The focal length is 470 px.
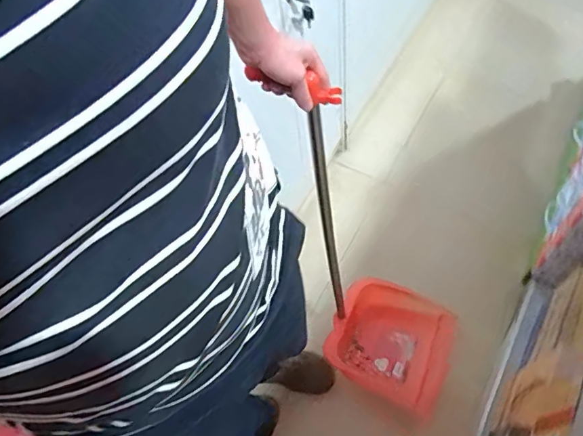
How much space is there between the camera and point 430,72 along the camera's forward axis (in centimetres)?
224.1

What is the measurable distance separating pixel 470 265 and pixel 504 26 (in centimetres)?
134.8

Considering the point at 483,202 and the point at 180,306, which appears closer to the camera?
the point at 180,306

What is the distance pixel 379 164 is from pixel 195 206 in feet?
5.773

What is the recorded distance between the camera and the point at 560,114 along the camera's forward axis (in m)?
1.766

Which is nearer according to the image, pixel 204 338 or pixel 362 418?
pixel 204 338

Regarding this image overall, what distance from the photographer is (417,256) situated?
1620mm

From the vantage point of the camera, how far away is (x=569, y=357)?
3.083 feet

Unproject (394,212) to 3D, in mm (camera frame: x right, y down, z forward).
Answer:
(398, -22, 1759)

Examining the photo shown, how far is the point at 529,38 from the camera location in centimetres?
211.9

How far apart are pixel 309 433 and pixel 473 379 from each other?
0.507 metres

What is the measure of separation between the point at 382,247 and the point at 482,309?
0.419 m

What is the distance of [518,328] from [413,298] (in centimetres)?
35.1

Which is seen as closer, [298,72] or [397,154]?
[298,72]

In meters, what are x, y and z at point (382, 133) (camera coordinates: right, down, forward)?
(0.416, -0.382, 2.094)

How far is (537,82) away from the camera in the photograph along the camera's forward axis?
1.974m

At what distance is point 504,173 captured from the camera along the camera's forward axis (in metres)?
1.686

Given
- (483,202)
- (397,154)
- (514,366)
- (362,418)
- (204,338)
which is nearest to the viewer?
(204,338)

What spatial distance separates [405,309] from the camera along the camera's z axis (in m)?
1.209

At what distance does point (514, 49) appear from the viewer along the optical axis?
213.9 centimetres

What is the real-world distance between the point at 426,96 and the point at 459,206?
72.4 cm

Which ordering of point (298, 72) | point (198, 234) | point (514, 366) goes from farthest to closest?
point (514, 366) > point (298, 72) > point (198, 234)

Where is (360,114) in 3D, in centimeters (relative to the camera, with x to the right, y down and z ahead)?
(33.0, -48.4, 220.0)
